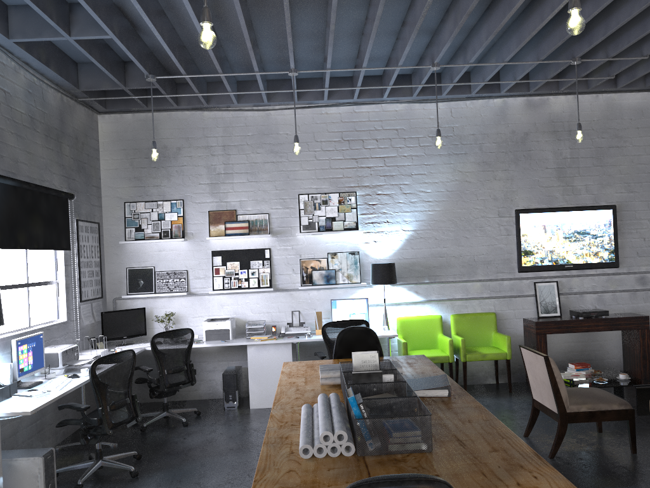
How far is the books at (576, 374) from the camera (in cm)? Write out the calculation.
Edges: (562, 374), (587, 373)
Real size ≈ 27.6 cm
Apparent size = √((587 − 562)² + (374 − 373)²) = 25 px
Focal length ≈ 560 px
Distance = focal length × real size / apparent size = 560 × 27.6 / 25 = 618.2 cm
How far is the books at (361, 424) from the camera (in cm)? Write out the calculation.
Edges: (347, 388), (374, 449)
Real size ≈ 28.4 cm
Apparent size = √((374 − 347)² + (449 − 388)²) = 67 px
Distance = focal length × real size / apparent size = 560 × 28.4 / 67 = 237.4 cm
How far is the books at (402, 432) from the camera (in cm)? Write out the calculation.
Edges: (385, 430), (420, 430)
Real size ≈ 15.3 cm
Apparent size = 420 − 385 = 35 px
Distance = focal length × real size / apparent size = 560 × 15.3 / 35 = 244.8 cm
